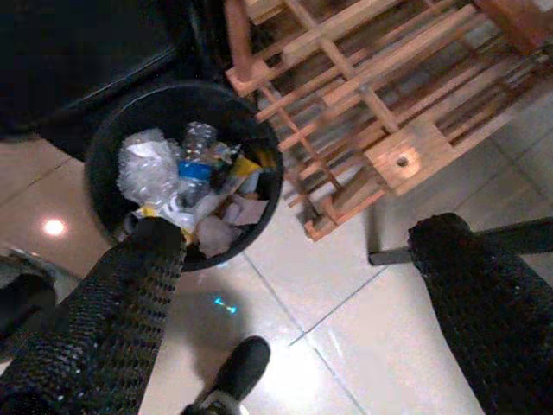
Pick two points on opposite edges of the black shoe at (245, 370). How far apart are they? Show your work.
Actual size ≈ 6.3 cm
Endpoints: (228, 358), (258, 380)
Apparent size = √((258 - 228)² + (380 - 358)²) = 37 px
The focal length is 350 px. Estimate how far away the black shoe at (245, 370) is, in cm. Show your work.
Distance = focal length × actual size / apparent size = 350 × 6.3 / 37 = 59.6 cm
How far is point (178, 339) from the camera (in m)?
0.625
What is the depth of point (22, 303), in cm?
28.9
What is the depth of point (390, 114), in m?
0.287
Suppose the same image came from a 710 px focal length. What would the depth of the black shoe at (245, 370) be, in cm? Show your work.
Distance = focal length × actual size / apparent size = 710 × 6.3 / 37 = 120.9 cm
